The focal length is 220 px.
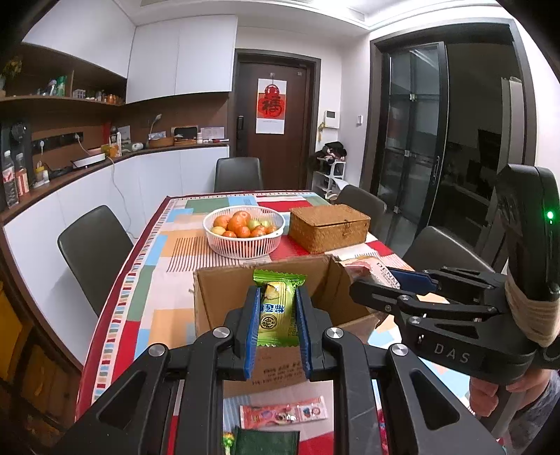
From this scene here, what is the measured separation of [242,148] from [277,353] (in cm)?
238.8

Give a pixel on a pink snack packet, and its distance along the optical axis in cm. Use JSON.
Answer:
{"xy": [283, 414], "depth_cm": 23.2}

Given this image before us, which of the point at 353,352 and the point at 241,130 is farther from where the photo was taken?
the point at 241,130

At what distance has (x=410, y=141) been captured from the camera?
137.7 cm

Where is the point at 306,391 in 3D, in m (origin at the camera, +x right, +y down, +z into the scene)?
(0.045, 0.242, 0.277)

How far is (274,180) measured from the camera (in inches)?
100.58

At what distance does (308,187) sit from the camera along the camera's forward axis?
2.516m

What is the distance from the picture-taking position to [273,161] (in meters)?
2.442

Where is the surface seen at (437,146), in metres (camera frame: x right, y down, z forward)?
(1.135, -0.653, 1.114)

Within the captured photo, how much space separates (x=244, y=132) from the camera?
2.186 m

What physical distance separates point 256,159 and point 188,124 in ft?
2.824

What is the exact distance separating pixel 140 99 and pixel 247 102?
1.168 meters

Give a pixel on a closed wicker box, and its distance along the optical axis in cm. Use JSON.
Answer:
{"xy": [329, 228], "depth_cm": 62.8}

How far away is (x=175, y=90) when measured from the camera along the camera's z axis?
139.6 centimetres

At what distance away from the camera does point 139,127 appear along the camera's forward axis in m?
1.657

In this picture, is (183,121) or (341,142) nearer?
(183,121)

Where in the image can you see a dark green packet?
(265, 443)

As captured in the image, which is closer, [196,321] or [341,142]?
[196,321]

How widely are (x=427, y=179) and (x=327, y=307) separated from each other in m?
1.482

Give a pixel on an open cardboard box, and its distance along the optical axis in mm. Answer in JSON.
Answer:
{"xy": [224, 298], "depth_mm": 337}

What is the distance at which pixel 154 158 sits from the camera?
163.7 cm

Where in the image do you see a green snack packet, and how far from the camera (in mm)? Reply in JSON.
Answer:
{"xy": [276, 308], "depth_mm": 113}
